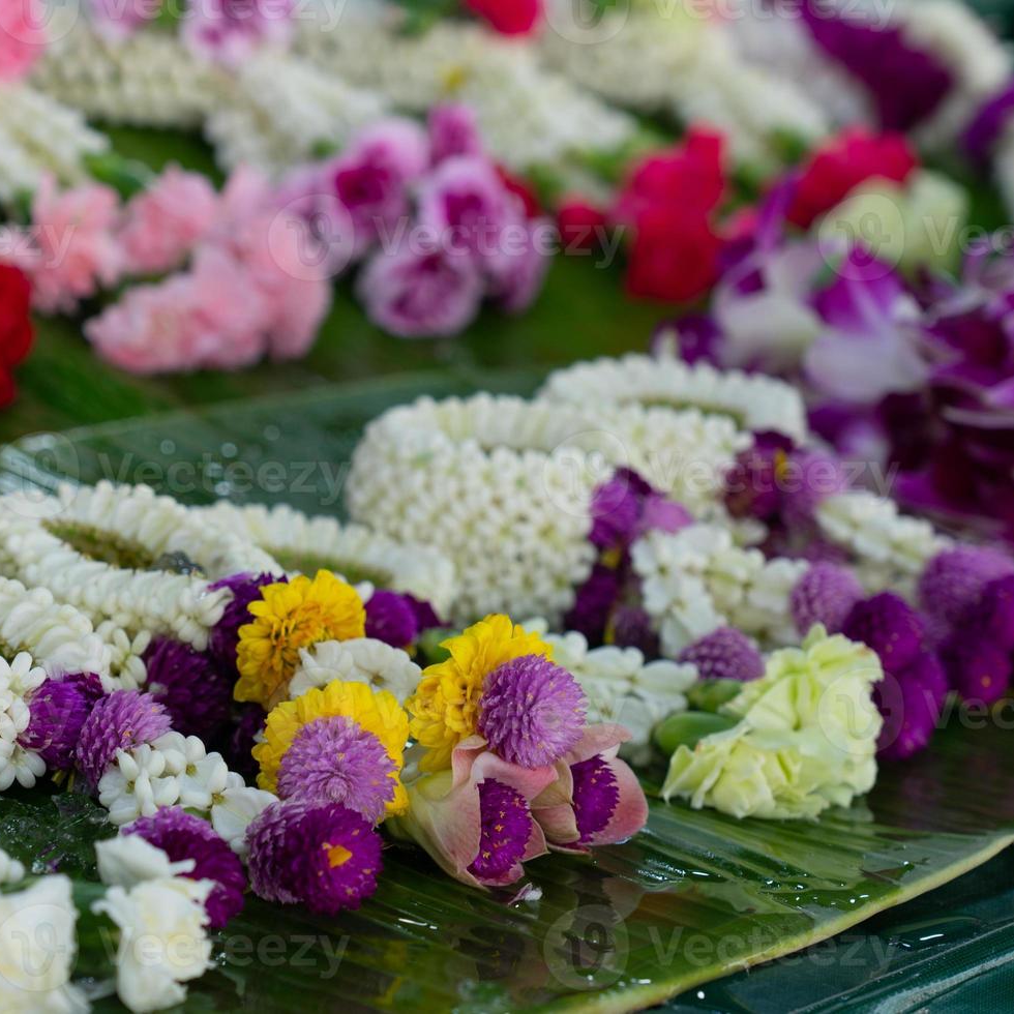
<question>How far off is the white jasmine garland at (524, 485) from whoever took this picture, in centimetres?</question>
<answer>61 centimetres.</answer>
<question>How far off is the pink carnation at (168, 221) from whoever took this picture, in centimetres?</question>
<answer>78 centimetres.</answer>
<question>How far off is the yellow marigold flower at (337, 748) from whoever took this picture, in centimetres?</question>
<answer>49 centimetres.</answer>
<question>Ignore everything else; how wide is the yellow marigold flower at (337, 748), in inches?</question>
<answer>1 inch.</answer>
